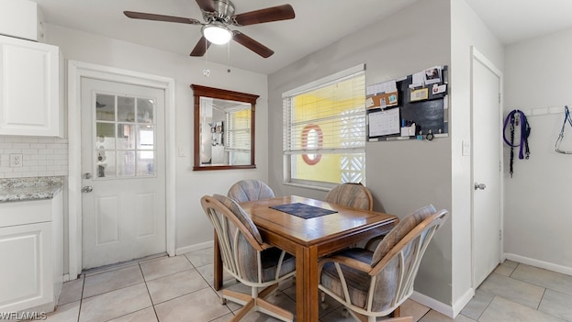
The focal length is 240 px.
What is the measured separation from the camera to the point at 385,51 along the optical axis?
2151 mm

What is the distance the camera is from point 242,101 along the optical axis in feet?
11.3

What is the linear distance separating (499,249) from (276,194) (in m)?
2.70

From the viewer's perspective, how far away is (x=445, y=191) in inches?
70.8

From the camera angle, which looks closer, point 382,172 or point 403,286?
point 403,286

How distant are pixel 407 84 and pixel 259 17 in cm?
128

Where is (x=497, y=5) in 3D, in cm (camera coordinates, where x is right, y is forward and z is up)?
(171, 196, 126)

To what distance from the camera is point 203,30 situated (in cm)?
187

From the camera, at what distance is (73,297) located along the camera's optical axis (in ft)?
6.76

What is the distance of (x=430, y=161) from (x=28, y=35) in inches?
129

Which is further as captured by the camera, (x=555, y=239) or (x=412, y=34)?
(x=555, y=239)

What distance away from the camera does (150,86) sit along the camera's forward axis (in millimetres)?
2837

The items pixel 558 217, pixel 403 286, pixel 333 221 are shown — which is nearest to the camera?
pixel 403 286

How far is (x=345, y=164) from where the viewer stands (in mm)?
2716

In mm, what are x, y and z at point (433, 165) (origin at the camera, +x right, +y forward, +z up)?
(1123, 1848, -34)

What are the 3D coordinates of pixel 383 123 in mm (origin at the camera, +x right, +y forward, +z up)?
(864, 2157, 335)

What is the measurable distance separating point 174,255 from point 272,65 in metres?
2.72

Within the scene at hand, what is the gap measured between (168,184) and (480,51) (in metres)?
3.49

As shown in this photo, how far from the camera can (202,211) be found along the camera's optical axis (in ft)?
10.4

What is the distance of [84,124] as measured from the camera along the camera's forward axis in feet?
8.20

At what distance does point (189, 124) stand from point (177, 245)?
150cm

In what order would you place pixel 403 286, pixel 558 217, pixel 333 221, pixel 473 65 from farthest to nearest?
pixel 558 217, pixel 473 65, pixel 333 221, pixel 403 286
